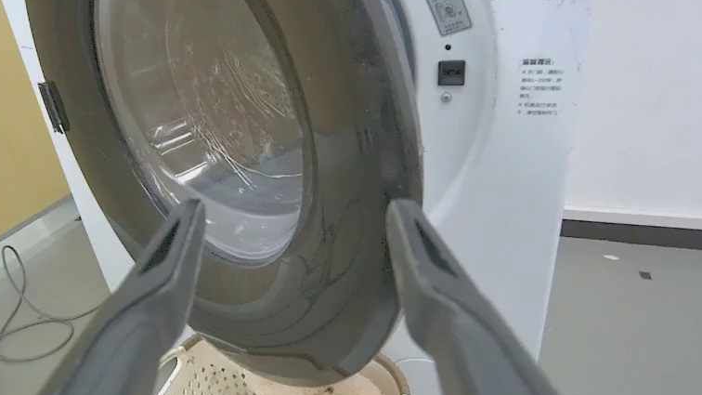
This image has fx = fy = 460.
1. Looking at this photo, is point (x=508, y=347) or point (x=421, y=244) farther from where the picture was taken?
point (x=421, y=244)
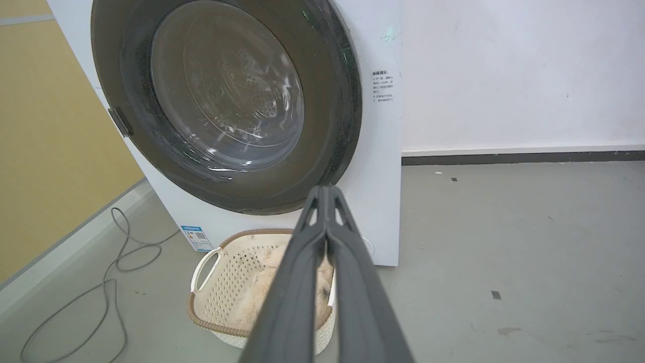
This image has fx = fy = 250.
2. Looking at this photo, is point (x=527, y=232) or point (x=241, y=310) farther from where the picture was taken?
point (x=527, y=232)
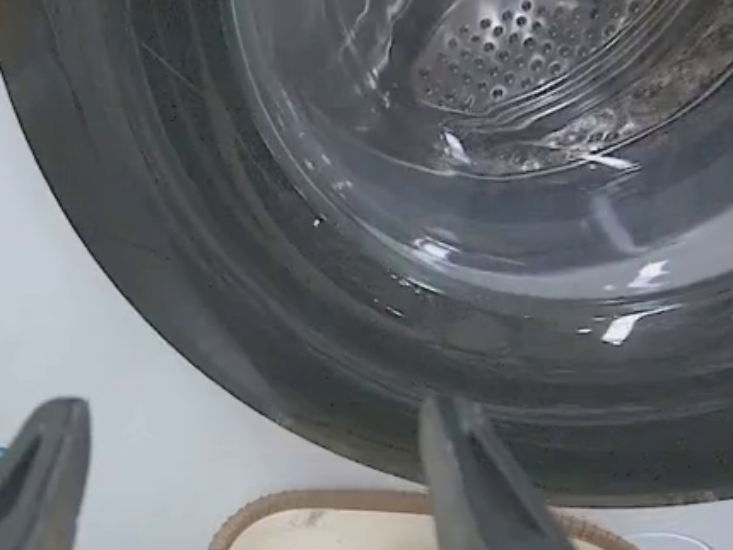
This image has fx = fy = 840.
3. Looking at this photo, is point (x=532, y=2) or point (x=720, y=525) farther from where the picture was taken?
point (x=720, y=525)
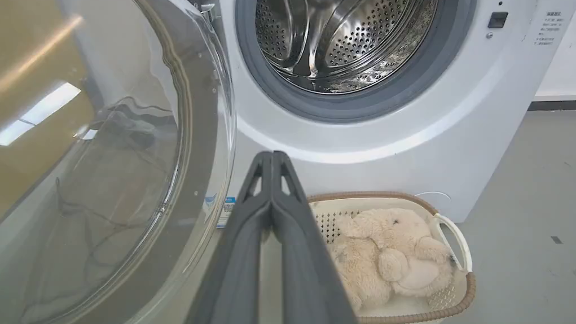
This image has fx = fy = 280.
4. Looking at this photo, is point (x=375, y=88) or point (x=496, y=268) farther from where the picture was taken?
point (x=496, y=268)
